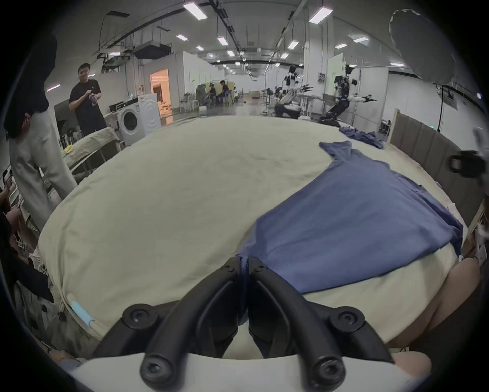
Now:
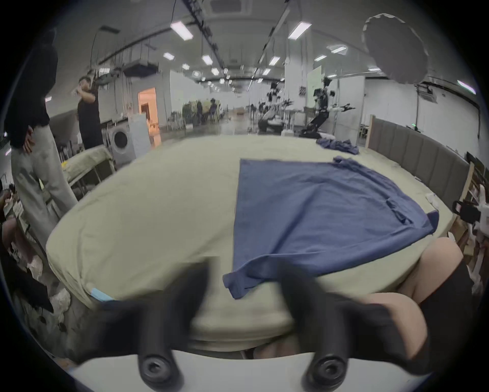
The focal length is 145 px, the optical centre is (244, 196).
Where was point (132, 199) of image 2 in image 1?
[122, 186]
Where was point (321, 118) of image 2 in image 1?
[341, 107]
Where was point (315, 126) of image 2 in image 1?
[334, 114]
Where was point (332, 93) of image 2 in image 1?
[354, 82]
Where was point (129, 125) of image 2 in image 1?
[138, 106]
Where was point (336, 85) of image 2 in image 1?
[358, 74]
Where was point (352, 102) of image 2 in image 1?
[373, 94]
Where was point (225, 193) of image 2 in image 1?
[234, 184]
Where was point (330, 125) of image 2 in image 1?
[349, 116]
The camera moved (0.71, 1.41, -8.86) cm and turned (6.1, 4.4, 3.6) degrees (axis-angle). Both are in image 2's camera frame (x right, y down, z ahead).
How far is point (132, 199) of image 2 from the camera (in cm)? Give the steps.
Match in image 1: (122, 186)
Lens distortion: too large to triangulate
Estimated depth ≈ 32.9 cm
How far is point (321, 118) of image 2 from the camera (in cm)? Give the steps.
Match in image 1: (341, 107)
Lens distortion: too large to triangulate
Estimated depth ≈ 234.9 cm
